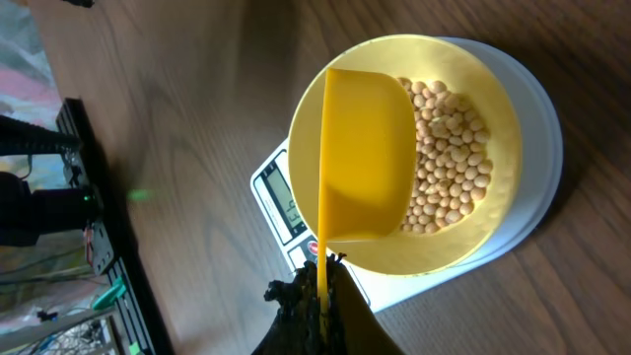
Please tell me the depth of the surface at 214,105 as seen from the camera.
0.351m
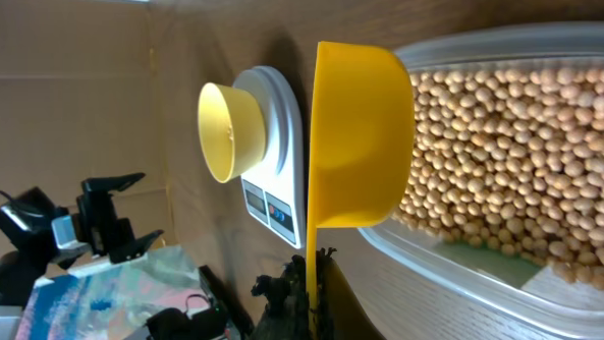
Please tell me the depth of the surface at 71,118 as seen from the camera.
0.959m
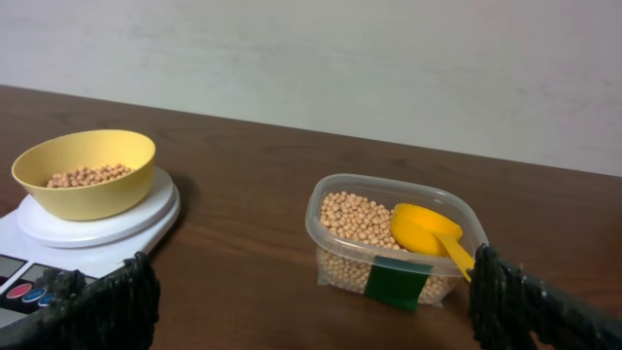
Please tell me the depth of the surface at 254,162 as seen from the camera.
0.499m
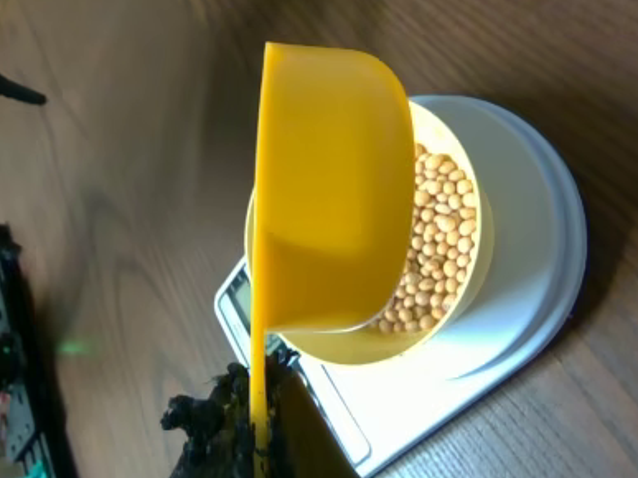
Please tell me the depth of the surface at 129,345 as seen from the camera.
0.457m
